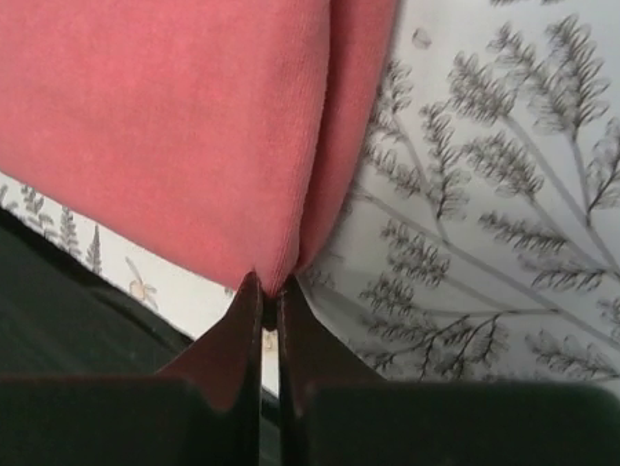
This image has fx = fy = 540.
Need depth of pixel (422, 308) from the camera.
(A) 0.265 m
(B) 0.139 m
B
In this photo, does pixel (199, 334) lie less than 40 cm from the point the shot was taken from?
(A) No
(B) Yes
B
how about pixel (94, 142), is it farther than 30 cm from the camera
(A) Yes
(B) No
B
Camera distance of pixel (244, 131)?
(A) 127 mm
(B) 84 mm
A
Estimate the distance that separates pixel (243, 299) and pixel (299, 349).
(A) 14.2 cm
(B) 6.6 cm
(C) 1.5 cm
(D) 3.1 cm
D
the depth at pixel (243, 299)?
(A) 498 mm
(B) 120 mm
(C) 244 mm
B
